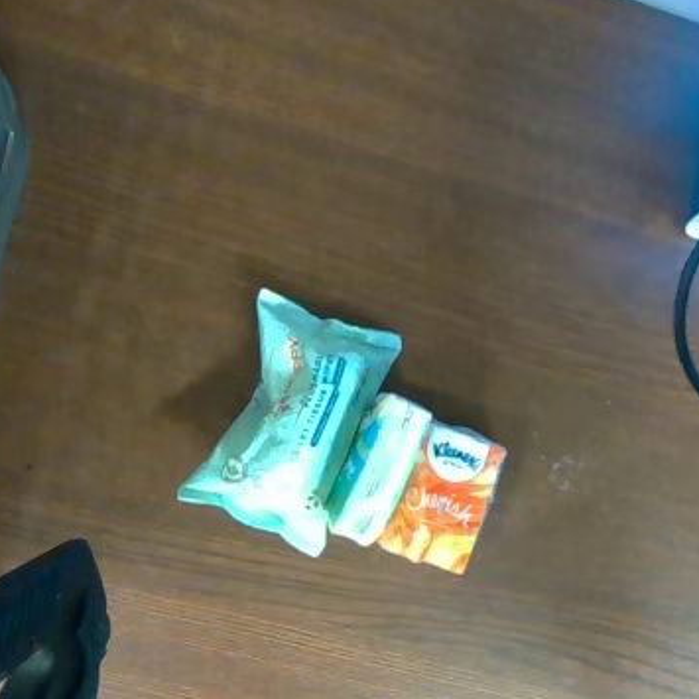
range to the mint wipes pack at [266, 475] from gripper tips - 239 millimetres
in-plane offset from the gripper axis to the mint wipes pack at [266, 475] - 78 millimetres to the left and 127 millimetres down
